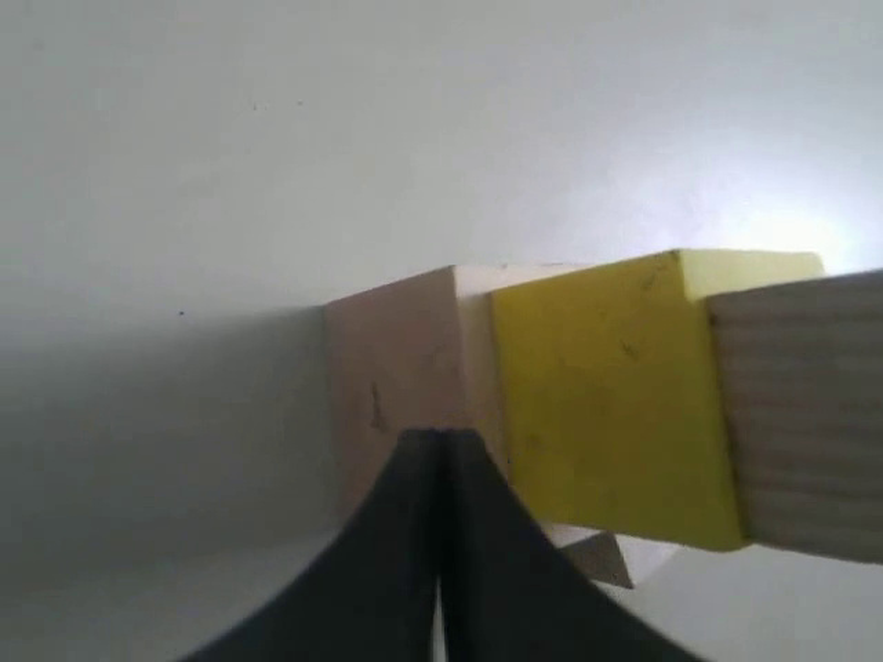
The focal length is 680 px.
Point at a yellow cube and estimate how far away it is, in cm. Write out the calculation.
Pixel: (617, 430)
Edges: (644, 536), (658, 254)
Apparent span = sqrt((658 - 644)^2 + (536 - 254)^2) = 282 px
Physical span ≈ 6.0 cm
Distance = focal length * physical span / apparent span = 680 * 6.0 / 282 = 14.5 cm
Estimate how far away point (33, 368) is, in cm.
18.9
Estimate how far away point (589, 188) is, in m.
0.335
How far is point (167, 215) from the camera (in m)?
0.216
